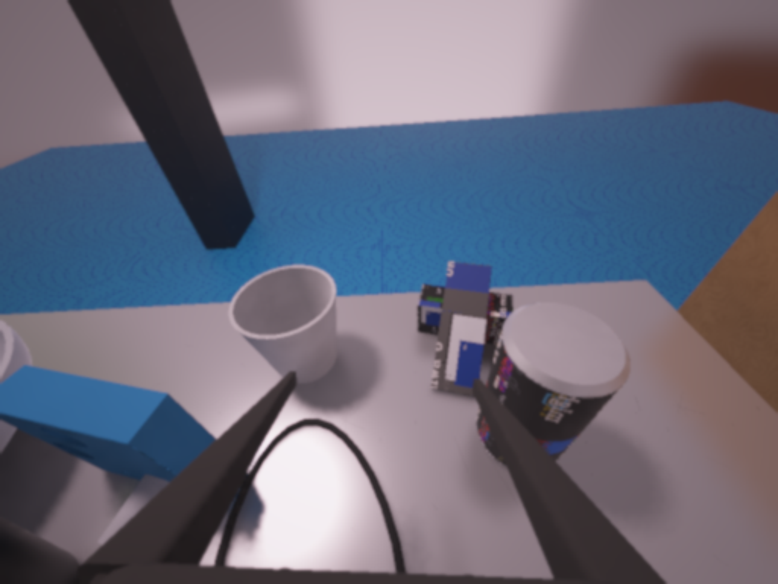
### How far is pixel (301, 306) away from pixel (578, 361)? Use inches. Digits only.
9.8

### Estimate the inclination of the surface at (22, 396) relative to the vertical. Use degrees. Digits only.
90

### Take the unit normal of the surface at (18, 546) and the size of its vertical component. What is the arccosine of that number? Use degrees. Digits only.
82

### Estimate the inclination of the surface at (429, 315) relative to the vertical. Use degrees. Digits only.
1

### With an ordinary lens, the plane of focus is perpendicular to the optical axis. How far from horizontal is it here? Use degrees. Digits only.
47

